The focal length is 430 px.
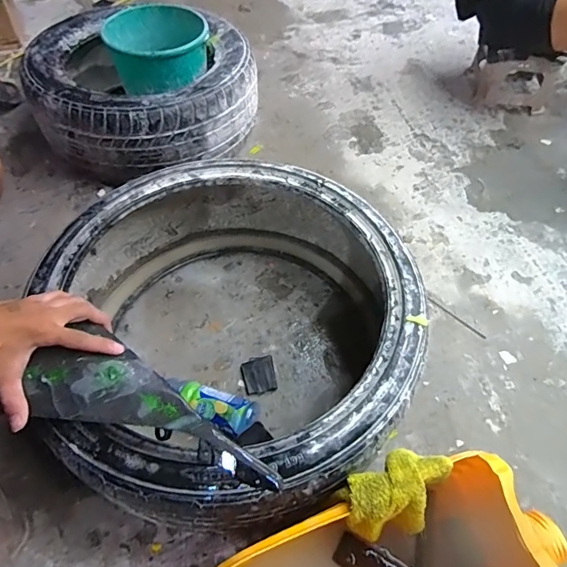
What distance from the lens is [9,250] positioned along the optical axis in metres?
1.002

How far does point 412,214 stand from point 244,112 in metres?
0.520

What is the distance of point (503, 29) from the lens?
119.4 cm

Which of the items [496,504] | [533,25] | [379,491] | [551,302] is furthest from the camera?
[533,25]

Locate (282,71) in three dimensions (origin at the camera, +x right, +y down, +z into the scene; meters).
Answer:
(-0.005, -0.744, 1.495)

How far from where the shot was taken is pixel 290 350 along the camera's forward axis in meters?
0.875

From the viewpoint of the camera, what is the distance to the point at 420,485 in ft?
1.677

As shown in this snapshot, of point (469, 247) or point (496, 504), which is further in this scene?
point (469, 247)

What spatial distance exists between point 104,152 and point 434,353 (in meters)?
0.883

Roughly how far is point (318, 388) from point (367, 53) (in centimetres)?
131.9

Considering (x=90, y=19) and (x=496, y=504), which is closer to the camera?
(x=496, y=504)

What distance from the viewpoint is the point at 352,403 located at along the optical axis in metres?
0.563

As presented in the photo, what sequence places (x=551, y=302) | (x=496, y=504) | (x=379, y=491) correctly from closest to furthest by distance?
(x=379, y=491) → (x=496, y=504) → (x=551, y=302)

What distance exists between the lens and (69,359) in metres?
0.495

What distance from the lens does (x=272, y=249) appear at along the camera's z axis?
101.2 centimetres

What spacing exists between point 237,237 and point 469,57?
1.227 meters

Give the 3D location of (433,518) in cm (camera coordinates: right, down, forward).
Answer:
(23.0, 36.1, 65.6)

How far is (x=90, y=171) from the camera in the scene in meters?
1.103

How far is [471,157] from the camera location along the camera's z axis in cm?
124.3

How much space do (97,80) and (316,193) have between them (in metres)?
0.967

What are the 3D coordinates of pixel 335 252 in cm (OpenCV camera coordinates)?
(11.7, -6.9, 95.3)

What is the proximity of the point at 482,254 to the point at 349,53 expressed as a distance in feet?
3.203
